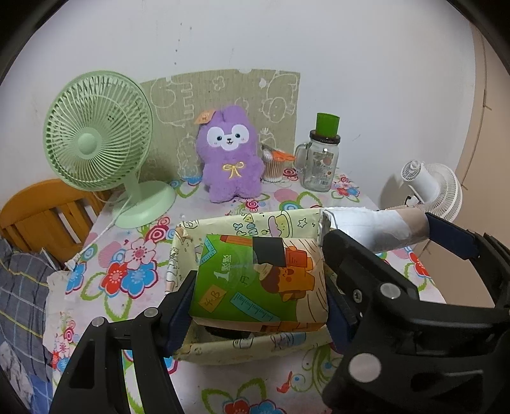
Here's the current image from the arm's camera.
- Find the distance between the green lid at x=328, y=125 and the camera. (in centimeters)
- 36.3 centimeters.
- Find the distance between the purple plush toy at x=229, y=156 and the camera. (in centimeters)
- 38.3 centimeters.
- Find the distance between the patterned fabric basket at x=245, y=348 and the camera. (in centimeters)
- 12.4 centimeters.
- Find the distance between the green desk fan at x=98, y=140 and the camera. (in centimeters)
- 19.9 centimeters.
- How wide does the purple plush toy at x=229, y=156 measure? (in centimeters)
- 12.7 centimeters.
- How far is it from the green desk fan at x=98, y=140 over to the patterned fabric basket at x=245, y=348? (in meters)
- 0.321 meters.
